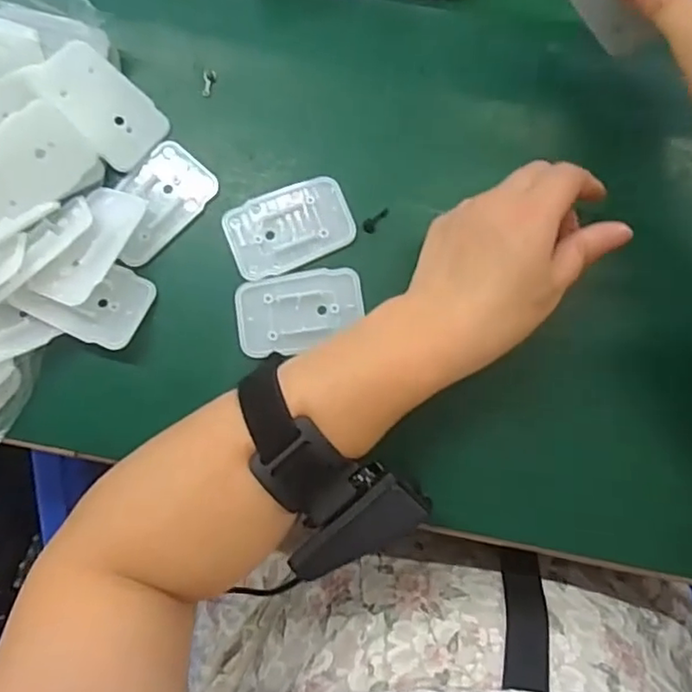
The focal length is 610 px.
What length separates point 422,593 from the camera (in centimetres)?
37.9

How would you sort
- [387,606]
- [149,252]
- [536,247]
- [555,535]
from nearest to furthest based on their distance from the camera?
[536,247] → [149,252] → [387,606] → [555,535]

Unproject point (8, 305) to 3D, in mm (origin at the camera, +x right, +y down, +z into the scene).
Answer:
(-177, -22, 318)

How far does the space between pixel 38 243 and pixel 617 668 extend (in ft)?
1.26

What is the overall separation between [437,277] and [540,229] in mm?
52

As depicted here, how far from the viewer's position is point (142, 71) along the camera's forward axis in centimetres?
33.7

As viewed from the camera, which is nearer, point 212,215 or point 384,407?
point 384,407

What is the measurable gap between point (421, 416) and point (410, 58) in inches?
9.75

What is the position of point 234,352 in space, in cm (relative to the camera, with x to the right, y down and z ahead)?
(-6.1, 0.2, 33.7)

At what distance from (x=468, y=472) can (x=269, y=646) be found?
0.18m

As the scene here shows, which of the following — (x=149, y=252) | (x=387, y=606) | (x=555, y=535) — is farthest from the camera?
(x=555, y=535)

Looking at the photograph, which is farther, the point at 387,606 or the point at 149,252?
the point at 387,606

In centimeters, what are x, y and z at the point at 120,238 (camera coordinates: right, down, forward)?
(-12.0, -5.8, 32.0)

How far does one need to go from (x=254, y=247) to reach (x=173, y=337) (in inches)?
2.63

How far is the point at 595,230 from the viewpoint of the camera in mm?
302

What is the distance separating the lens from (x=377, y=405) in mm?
279

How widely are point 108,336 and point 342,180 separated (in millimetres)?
155

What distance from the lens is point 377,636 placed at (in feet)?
1.20

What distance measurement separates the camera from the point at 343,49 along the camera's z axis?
351 mm

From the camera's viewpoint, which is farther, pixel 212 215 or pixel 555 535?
pixel 555 535

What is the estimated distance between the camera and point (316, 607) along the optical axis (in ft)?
1.34

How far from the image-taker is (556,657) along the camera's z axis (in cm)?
34.3

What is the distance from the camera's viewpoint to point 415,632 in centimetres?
35.8
